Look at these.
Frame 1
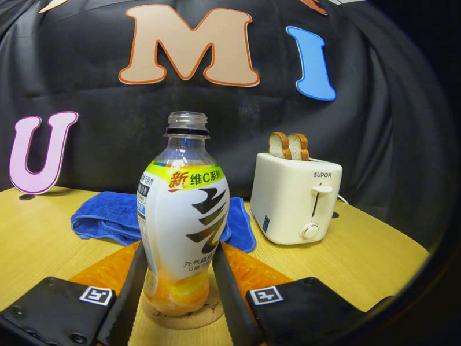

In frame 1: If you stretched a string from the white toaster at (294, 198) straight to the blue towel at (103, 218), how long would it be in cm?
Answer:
I get 29.3 cm.
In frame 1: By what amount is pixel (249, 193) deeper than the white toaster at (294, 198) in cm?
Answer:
Something like 23.4 cm.
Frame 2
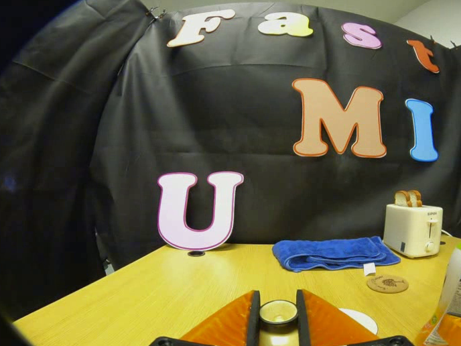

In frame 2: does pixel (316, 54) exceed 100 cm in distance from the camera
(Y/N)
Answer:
N
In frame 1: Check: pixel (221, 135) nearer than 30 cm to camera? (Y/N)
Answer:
N
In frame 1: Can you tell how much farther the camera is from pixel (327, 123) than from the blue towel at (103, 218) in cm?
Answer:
About 24.1 cm further away.
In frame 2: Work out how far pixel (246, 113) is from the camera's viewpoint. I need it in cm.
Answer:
About 71.8 cm from the camera.
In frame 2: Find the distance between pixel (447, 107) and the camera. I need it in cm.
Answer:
53.7 cm from the camera.
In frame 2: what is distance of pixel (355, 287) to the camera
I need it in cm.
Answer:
I'd estimate 29.9 cm.
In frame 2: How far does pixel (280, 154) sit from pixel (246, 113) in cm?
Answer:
Looks like 20.3 cm.
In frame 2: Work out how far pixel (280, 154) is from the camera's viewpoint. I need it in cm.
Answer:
Maybe 68.3 cm.
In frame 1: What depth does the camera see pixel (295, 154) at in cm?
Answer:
Estimated at 34.6 cm.
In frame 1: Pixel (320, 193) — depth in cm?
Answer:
That's 25.5 cm.
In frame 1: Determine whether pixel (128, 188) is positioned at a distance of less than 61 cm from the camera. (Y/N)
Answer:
Y
